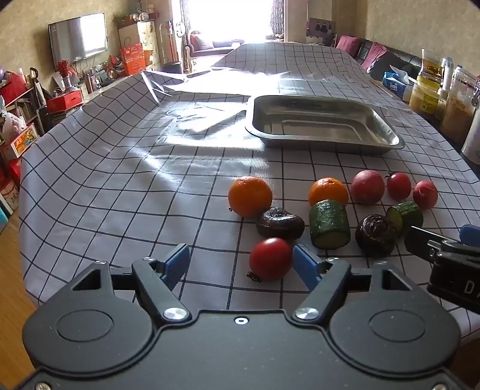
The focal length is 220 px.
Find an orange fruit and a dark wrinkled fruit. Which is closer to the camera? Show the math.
Orange fruit: pixel (250, 196), depth ≈ 20.5 cm
Dark wrinkled fruit: pixel (275, 222), depth ≈ 18.5 cm
Comparison: 18.5 < 20.5
Closer to the camera: dark wrinkled fruit
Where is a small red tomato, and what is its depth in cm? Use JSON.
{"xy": [270, 257], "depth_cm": 15.8}
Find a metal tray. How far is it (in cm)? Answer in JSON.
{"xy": [300, 122], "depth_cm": 37.7}
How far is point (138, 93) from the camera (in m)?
0.441
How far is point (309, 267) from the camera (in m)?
0.104
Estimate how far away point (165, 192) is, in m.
0.255
